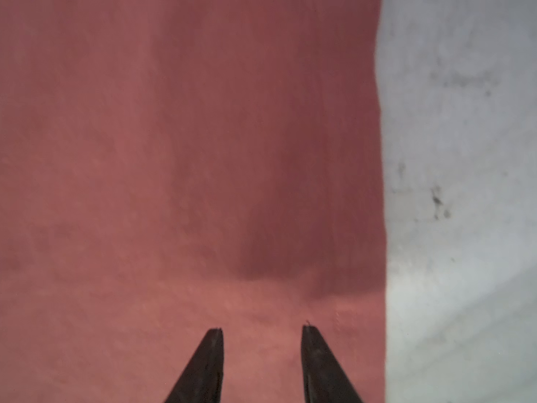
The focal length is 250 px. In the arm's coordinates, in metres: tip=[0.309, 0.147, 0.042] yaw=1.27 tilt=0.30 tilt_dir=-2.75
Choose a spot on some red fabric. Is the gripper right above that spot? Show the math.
Red fabric: at (141, 159)
Going straight down, the gripper lands at: (268, 298)
Gap right in the image ≈ -0.055 m
Gap up in the image ≈ 0.063 m
Image right, in the arm's axes = (cos(yaw), sin(yaw)) = (cos(1.27), sin(1.27)) = (0.296, 0.955)
Image up, in the arm's axes = (-sin(yaw), cos(yaw)) = (-0.955, 0.296)
Move = gap right · image right + gap up · image up = -0.055 · (0.296, 0.955) + 0.063 · (-0.955, 0.296) = (-0.076, -0.034) m
Goal = tip + move = (0.309, 0.147) + (-0.076, -0.034) = (0.233, 0.113) m
Distance to move = √((-0.076)² + (-0.034)²) = 0.083 m
Lined up (within 0.02 m)? 0.083 ≥ 0.02, so no
